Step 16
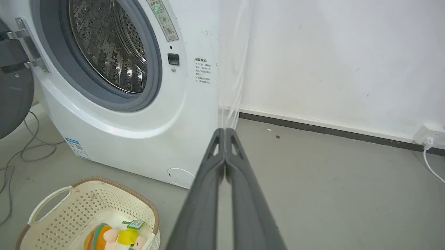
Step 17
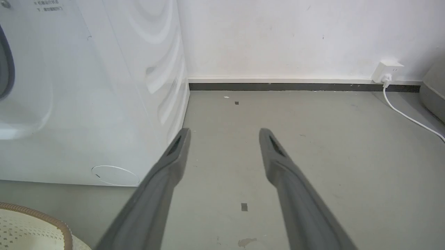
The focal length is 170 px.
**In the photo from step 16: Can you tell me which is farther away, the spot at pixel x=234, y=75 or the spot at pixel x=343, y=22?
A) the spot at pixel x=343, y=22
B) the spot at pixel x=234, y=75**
A)

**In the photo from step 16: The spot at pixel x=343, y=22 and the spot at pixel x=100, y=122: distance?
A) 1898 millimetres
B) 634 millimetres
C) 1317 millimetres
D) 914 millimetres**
D)

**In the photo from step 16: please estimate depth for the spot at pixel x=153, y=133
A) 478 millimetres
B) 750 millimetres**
A)

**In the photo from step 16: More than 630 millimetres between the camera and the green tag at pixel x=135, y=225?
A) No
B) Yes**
A)

